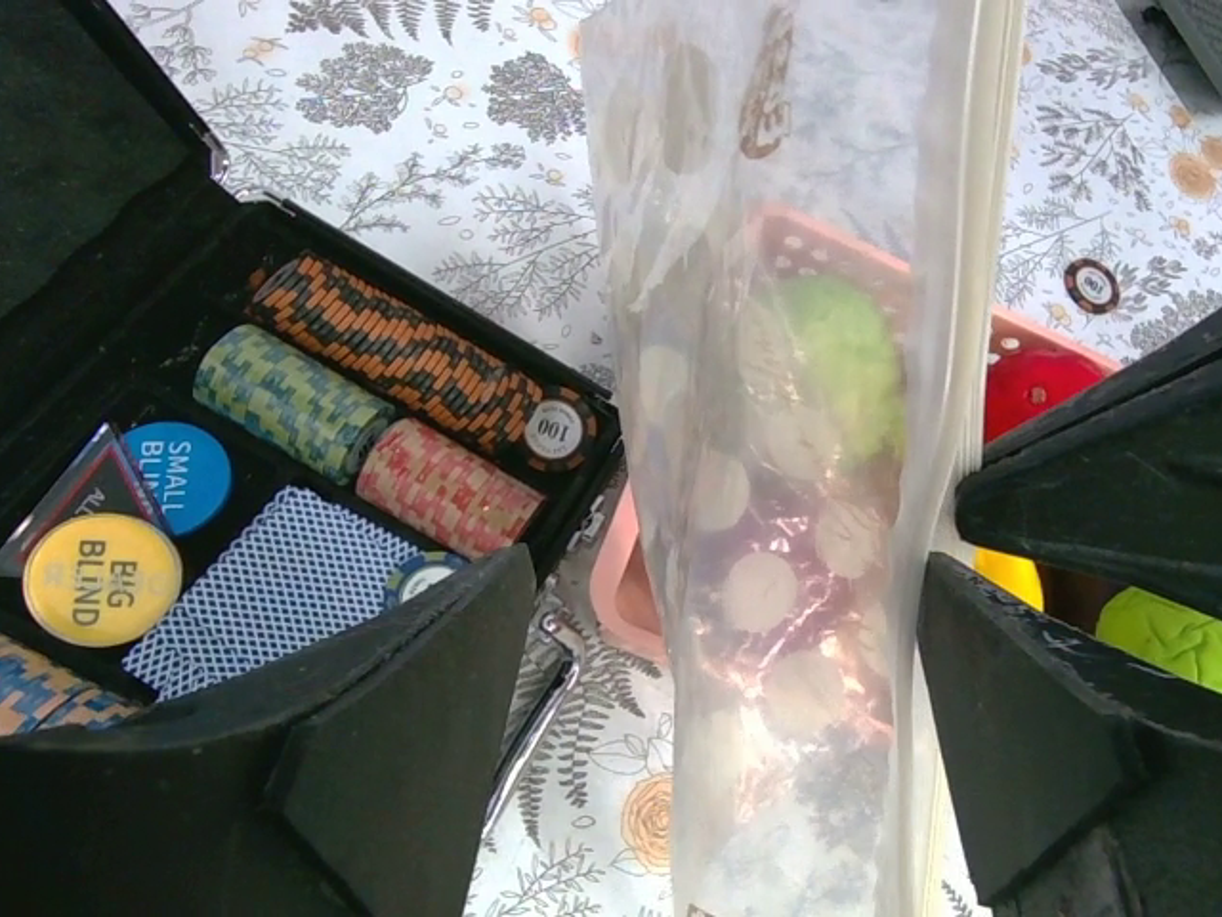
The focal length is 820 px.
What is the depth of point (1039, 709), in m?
0.09
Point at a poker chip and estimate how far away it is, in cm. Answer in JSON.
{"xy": [264, 383], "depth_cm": 32.5}
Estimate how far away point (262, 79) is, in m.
0.42
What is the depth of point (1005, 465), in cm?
13.5
